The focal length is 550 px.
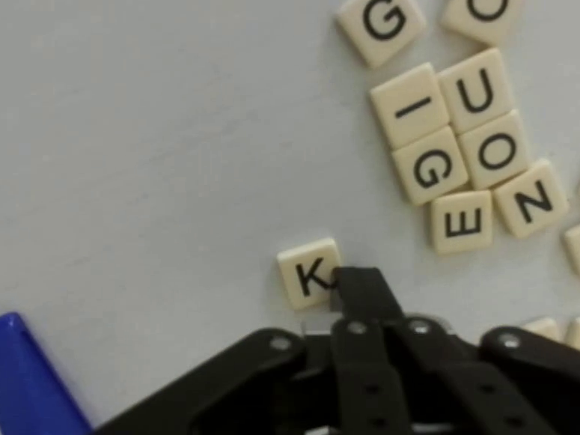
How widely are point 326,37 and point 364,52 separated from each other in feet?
0.036

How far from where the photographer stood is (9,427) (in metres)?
0.157

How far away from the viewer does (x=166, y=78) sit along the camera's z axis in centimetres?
15.1

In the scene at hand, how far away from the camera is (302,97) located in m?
0.158

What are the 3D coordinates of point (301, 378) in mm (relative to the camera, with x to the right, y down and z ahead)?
(2, 35, 119)

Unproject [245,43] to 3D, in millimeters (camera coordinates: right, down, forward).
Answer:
(-12, -47, 151)

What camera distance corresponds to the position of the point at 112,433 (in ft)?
0.296

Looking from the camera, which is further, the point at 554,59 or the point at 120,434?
the point at 554,59

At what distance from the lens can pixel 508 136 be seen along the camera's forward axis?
0.168 meters

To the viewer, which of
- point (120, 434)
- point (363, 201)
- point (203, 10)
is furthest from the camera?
point (363, 201)

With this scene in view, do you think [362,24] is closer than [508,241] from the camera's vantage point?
Yes

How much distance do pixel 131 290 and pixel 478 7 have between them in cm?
13.0

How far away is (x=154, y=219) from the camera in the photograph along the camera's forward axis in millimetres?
163

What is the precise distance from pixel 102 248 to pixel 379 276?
8.3 centimetres

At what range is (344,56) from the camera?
15.7cm

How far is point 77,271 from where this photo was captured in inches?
6.47

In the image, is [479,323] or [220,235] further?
[479,323]

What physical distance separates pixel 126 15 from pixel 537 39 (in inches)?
4.54

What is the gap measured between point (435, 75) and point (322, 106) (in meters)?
0.033

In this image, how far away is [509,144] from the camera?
0.556 feet

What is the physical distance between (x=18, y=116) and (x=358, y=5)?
98 millimetres

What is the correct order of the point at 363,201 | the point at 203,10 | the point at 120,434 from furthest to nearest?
1. the point at 363,201
2. the point at 203,10
3. the point at 120,434

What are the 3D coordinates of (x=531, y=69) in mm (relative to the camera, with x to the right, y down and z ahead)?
(70, -43, 165)
